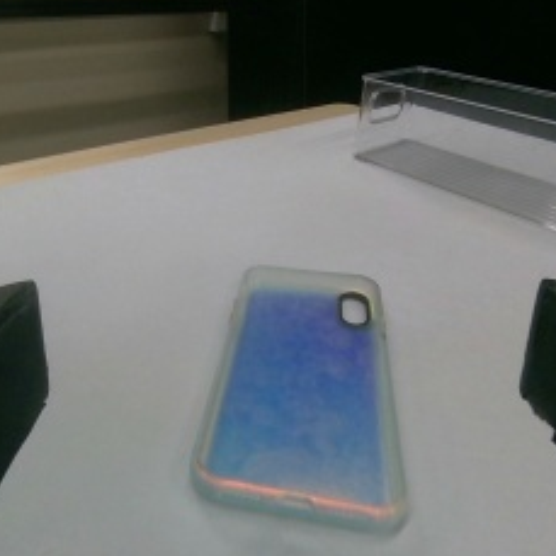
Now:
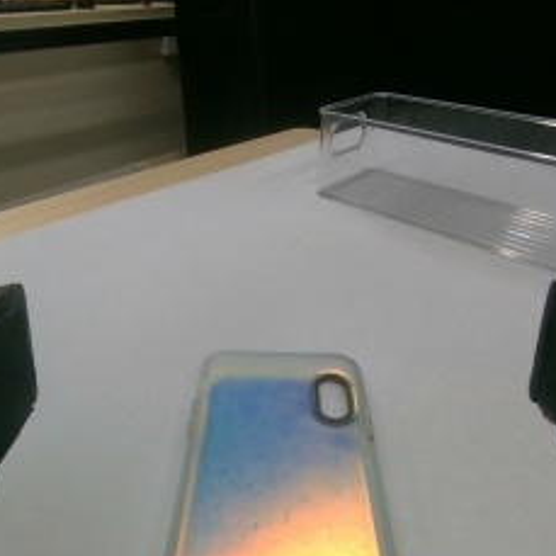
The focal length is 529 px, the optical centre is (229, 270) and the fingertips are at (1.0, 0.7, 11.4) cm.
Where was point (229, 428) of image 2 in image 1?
[263, 323]
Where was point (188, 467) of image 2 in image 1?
[227, 346]
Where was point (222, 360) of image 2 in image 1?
[259, 273]
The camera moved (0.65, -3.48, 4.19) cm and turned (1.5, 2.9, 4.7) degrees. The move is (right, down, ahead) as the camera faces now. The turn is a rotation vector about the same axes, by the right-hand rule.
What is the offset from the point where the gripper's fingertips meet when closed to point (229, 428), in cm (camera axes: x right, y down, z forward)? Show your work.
In image 1: (263, 323)
Lens distortion: small
Corrected for the turn = (263, 323) rotated by (-1.5, -2.9, -4.7) degrees = (241, 335)
Disparity in y = 335 - 428 = -93 px
Pixels from centre = 335 - 270 = 65 px
Depth = (focal length * move down - pixels from centre * move ahead) / disparity = (529 * (-3.48) - 65 * 4.19) / (-93) = (-1840.92 - 272.35) / (-93) = -2113.27 / (-93) = 22.7 cm
Right of the camera = (x - centre x) * depth / focal length = (229 - 229) * 22.7 / 529 = 0.0 cm
Down from the camera = (y - centre y) * depth / focal length = (428 - 270) * 22.7 / 529 = 6.8 cm
Offset = (right, down, depth) - fingertips = (0.0, 6.8, 22.7) - (1.0, 0.7, 11.4) = (-1.0, 6.1, 11.3) cm
Would the fingertips close on that exact spot? no
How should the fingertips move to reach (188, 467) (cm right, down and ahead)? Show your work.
In image 1: (227, 346)
Lens distortion: small
Corrected for the turn = (227, 346) rotated by (-1.5, -2.9, -4.7) degrees = (207, 361)
Disparity in y = 361 - 467 = -106 px
Pixels from centre = 361 - 270 = 91 px
Depth = (focal length * move down - pixels from centre * move ahead) / disparity = (529 * (-3.48) - 91 * 4.19) / (-106) = (-1840.92 - 381.29) / (-106) = -2222.21 / (-106) = 21.0 cm
Right of the camera = (x - centre x) * depth / focal length = (188 - 229) * 21.0 / 529 = -1.6 cm
Down from the camera = (y - centre y) * depth / focal length = (467 - 270) * 21.0 / 529 = 7.8 cm
Offset = (right, down, depth) - fingertips = (-1.6, 7.8, 21.0) - (1.0, 0.7, 11.4) = (-2.6, 7.1, 9.6) cm
Would the fingertips close on that exact spot? no
